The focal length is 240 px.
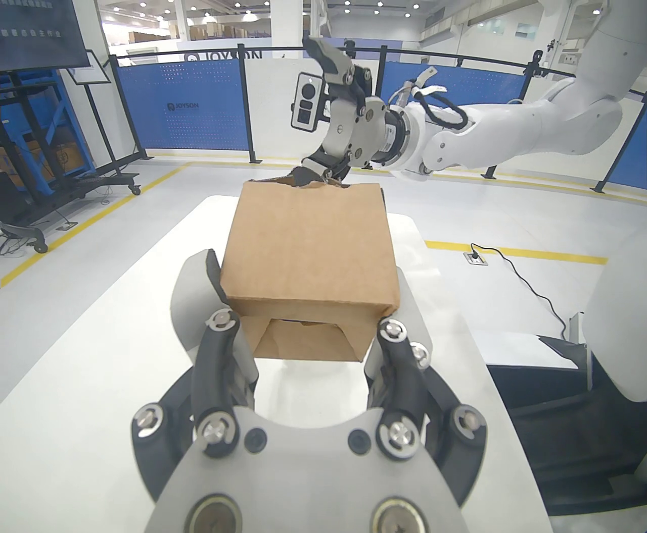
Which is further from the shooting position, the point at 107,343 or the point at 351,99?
the point at 107,343

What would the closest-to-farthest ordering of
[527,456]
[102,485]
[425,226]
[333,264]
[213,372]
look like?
[213,372]
[333,264]
[102,485]
[527,456]
[425,226]

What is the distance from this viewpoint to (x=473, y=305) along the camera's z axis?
48.92 inches

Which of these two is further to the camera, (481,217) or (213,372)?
(481,217)

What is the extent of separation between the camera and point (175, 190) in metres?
2.28

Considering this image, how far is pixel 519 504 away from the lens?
0.20 m

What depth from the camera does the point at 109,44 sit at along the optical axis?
2.64 m

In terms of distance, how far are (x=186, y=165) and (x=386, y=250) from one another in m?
3.43

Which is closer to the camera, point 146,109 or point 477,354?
point 477,354

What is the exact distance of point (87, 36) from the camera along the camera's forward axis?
2087 millimetres

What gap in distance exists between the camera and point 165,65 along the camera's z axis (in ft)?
8.05

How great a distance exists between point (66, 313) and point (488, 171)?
389.6cm

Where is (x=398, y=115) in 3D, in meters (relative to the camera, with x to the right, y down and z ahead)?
(0.108, -0.190, 0.287)

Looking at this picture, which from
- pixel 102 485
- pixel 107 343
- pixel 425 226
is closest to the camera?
pixel 102 485

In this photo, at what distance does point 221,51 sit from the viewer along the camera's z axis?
2.38 metres

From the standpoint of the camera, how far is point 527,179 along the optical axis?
2.75 m

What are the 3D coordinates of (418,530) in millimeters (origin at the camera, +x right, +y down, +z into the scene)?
(22, 52, 44)

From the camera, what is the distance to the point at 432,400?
0.253 ft

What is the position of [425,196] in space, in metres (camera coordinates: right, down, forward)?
(1.135, -0.731, 2.333)

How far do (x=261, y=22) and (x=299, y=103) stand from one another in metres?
5.04

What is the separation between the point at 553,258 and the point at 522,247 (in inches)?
7.95

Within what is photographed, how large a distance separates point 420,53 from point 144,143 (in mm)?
3393

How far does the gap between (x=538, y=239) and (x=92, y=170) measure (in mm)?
4116
